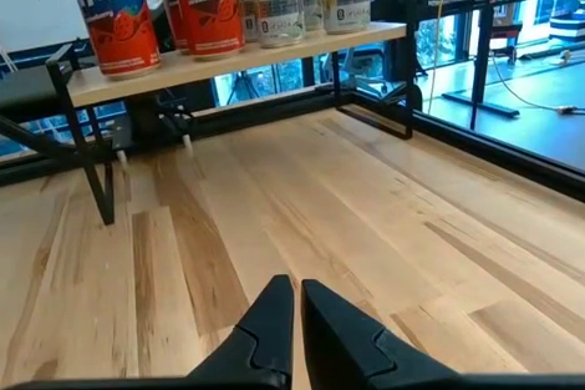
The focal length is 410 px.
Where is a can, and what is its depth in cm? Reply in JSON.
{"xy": [116, 36], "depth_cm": 39.8}
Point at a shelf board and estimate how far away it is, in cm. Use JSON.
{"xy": [93, 90], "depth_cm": 39.9}
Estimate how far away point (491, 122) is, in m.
2.856
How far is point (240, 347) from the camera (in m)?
0.067
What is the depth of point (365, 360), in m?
0.063
